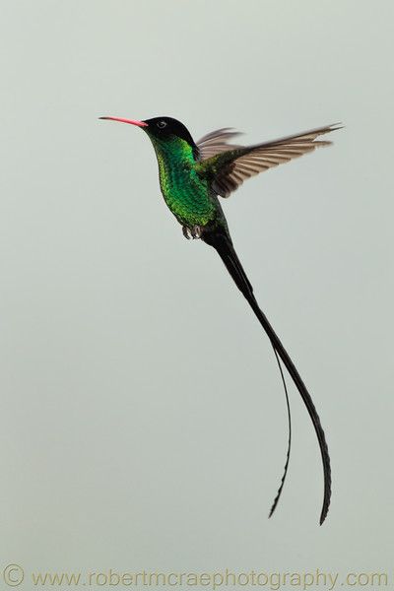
the hummingbird at pixel (209,223) range from camera	58 cm
